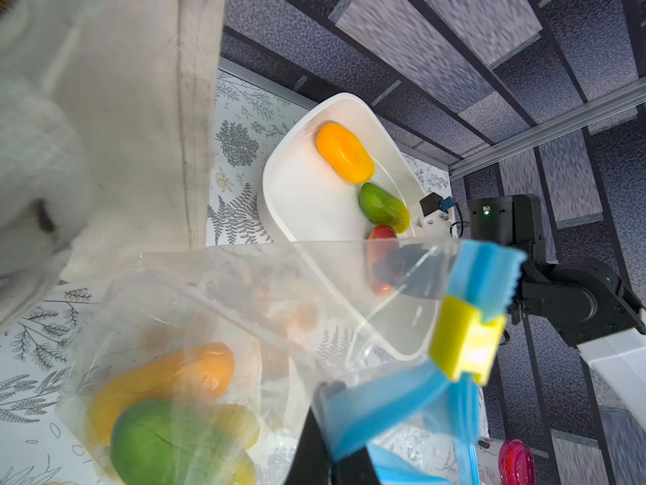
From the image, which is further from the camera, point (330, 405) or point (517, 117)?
point (517, 117)

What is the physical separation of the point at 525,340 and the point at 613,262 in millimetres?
237

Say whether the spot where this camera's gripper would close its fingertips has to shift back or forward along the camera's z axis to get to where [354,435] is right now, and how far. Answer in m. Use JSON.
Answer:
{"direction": "back", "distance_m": 0.026}

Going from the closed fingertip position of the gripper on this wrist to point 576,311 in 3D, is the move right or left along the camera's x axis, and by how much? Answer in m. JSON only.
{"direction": "right", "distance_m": 0.239}

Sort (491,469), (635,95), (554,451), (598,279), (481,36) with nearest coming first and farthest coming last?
(598,279), (481,36), (491,469), (635,95), (554,451)

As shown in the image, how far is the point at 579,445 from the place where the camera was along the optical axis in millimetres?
566

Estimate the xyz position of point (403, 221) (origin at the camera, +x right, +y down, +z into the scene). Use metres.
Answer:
(0.148, -0.036, 0.498)

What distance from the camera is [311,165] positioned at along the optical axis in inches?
17.75

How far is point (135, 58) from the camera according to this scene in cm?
9.3

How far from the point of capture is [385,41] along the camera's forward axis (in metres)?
0.416

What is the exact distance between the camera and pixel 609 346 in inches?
9.78

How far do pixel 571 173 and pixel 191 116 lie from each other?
0.800m

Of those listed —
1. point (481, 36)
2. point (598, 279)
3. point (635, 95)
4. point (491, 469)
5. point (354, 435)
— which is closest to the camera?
point (354, 435)

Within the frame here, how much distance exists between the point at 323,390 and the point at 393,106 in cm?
57.9

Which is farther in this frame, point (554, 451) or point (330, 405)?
point (554, 451)

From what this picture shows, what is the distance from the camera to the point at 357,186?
0.506m

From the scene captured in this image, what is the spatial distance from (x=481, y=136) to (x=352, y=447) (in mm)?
787

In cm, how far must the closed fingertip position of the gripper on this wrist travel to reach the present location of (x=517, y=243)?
29.8

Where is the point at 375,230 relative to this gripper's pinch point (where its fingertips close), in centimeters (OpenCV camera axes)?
(9.4, -7.0, 39.8)

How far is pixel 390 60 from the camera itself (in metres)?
0.451

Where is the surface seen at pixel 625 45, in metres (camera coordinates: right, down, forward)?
(0.511, -0.311, 0.448)

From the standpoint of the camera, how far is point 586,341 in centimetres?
25.7

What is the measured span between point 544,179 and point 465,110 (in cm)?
26.7

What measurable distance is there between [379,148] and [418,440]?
0.492m

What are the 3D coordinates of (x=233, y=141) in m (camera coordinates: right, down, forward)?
(-0.125, -0.133, 0.383)

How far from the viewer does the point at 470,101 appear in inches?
21.97

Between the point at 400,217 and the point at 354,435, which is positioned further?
the point at 400,217
